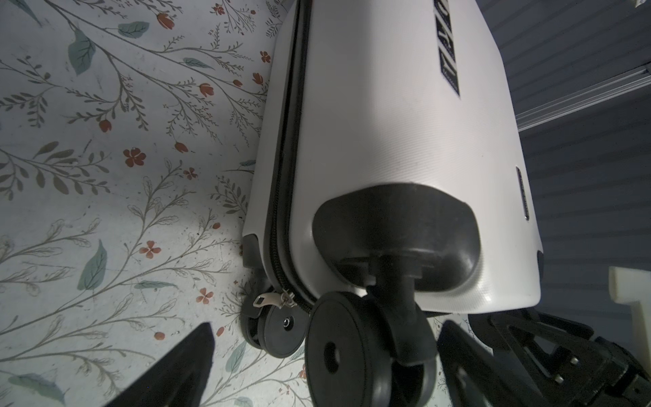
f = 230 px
- which farther pixel (75, 284) or pixel (545, 64): pixel (545, 64)
- how much farther pixel (545, 264) is than pixel (449, 37) (centimeters): 45.9
- pixel (553, 183) z-depth (centimeters): 63.9
- depth at pixel (322, 156) (centimeters): 13.8
- camera-to-pixel (580, 294) distance (centimeters): 56.2
